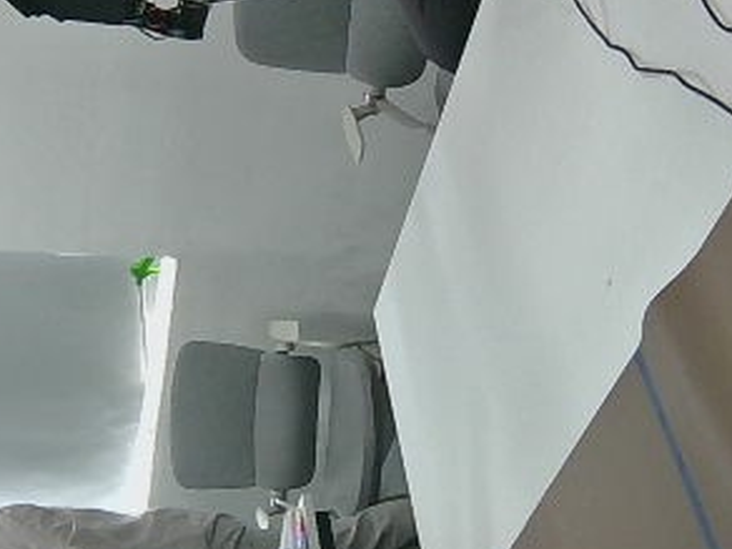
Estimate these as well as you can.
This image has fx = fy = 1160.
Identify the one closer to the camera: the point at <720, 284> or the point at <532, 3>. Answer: the point at <720, 284>
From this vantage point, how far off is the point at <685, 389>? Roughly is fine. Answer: 74cm
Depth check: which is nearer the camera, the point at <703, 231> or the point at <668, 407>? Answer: the point at <668, 407>
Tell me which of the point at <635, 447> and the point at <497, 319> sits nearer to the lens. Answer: the point at <635, 447>
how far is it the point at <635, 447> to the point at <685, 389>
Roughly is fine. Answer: 8cm
